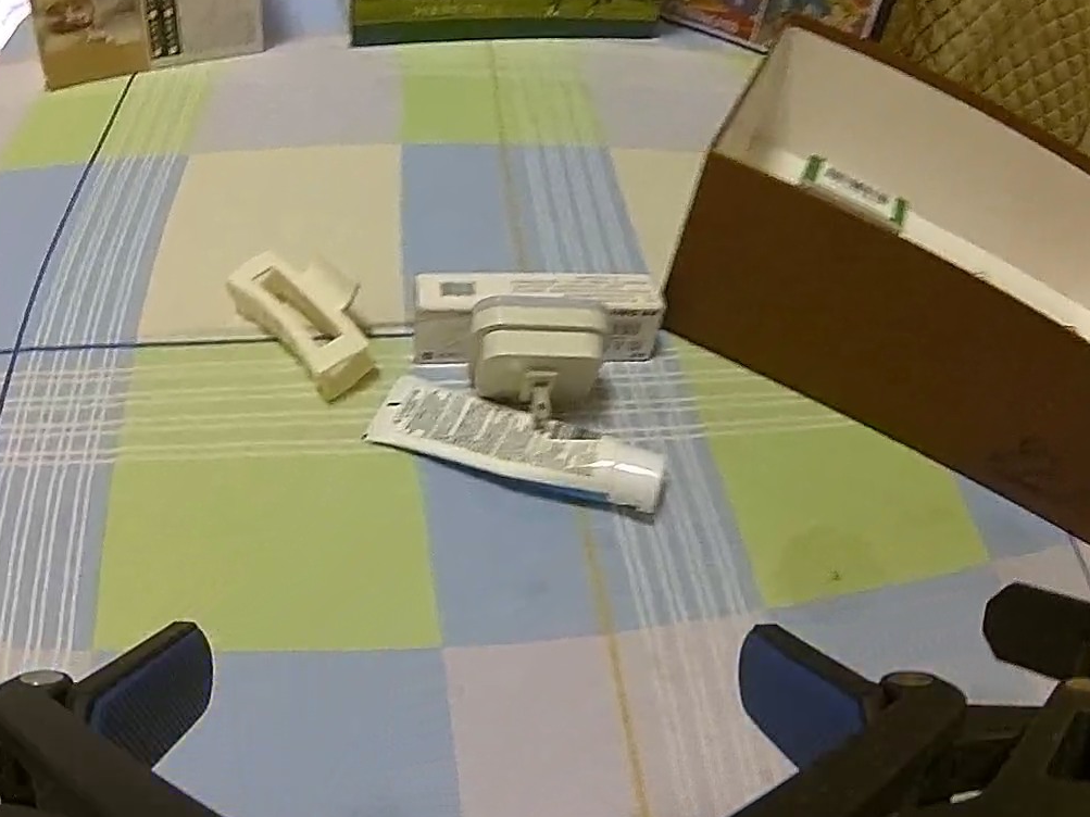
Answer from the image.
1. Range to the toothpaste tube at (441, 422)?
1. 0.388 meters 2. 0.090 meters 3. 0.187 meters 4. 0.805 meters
1
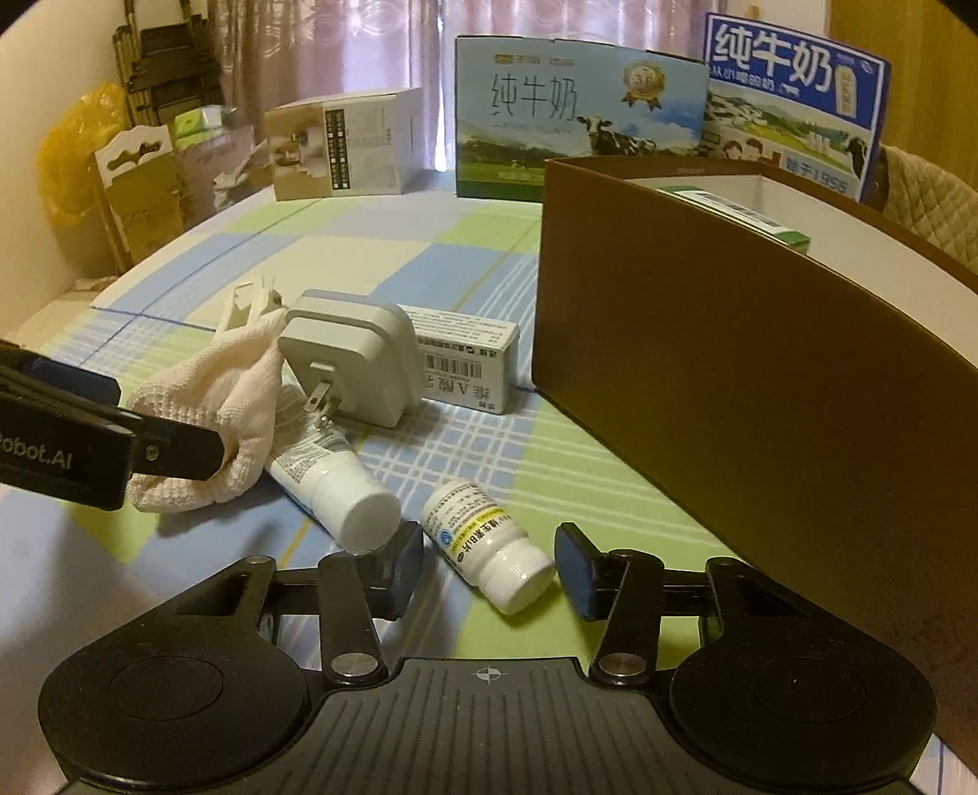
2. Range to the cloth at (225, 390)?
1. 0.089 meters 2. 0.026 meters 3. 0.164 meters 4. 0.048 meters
3
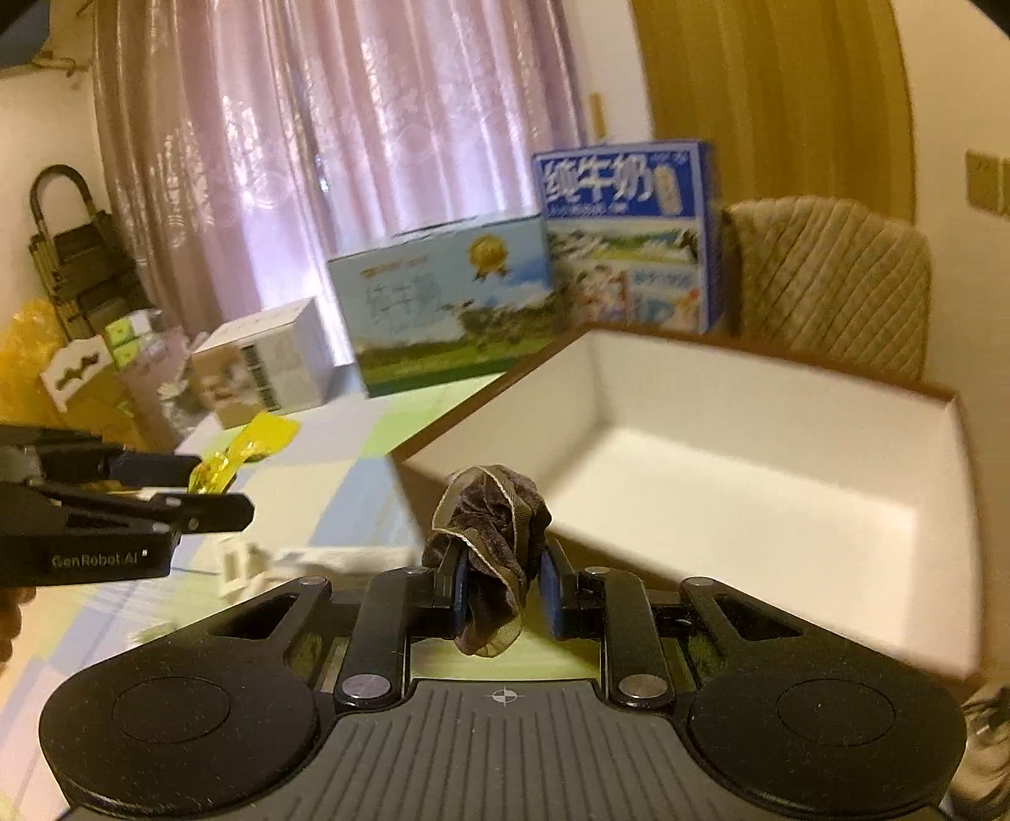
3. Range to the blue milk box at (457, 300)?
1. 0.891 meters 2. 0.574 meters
2
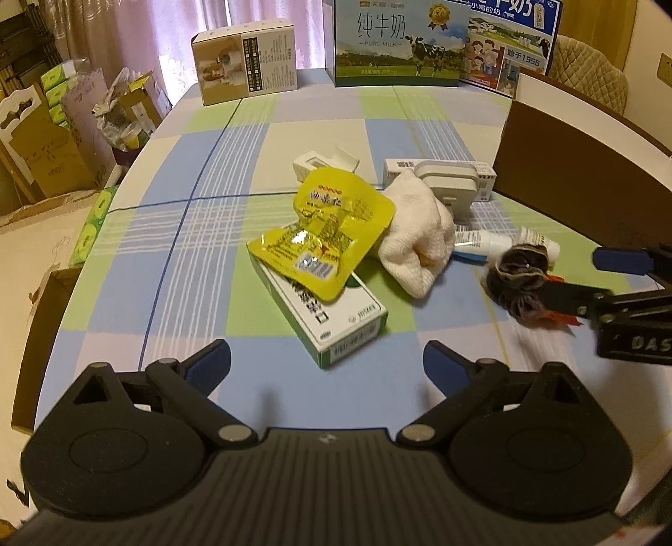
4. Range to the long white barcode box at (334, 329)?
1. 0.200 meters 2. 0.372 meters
1
